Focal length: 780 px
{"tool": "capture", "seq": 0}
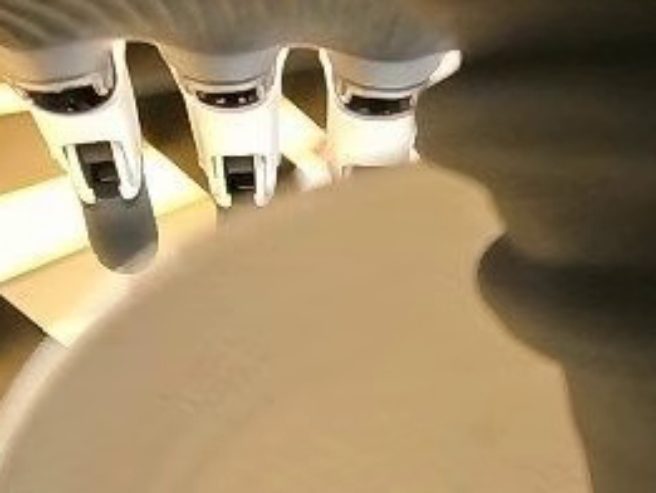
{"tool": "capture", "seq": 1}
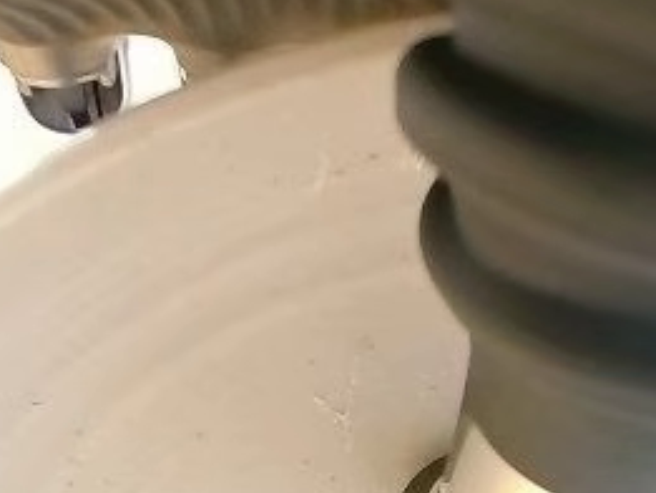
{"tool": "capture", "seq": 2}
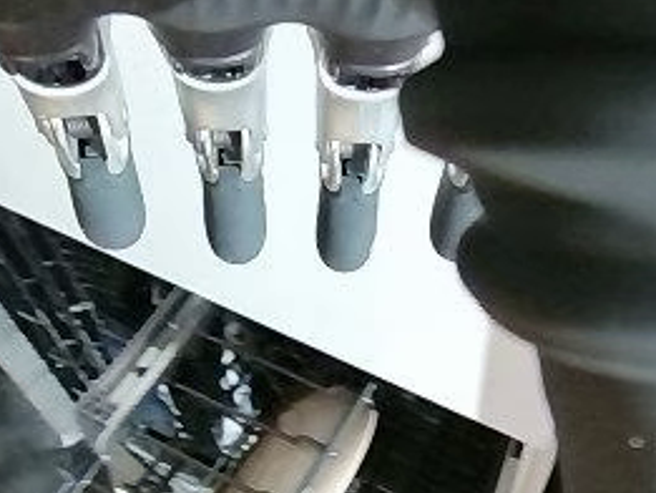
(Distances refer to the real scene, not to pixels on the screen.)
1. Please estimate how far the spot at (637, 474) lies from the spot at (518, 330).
Approximately 15 mm.
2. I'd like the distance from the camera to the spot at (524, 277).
Approximately 62 mm.
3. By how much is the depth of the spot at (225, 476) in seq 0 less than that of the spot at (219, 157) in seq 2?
32 mm.
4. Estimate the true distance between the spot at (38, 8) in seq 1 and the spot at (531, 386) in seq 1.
Approximately 66 mm.
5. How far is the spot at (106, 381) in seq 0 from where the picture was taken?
Approximately 117 mm.
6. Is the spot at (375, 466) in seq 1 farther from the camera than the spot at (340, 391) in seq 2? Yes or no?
No.
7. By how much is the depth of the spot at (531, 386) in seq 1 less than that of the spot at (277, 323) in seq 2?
316 mm.
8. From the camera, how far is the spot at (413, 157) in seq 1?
Approximately 81 mm.
